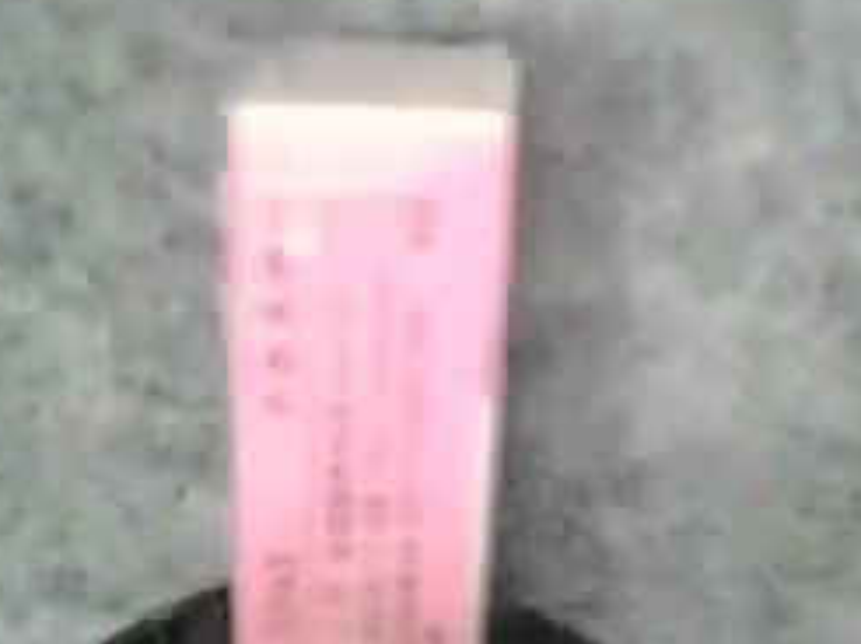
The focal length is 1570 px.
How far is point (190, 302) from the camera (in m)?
0.109
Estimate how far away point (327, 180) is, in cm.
9.1
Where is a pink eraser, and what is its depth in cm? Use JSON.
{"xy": [365, 502], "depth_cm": 10.2}
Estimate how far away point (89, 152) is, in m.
0.104
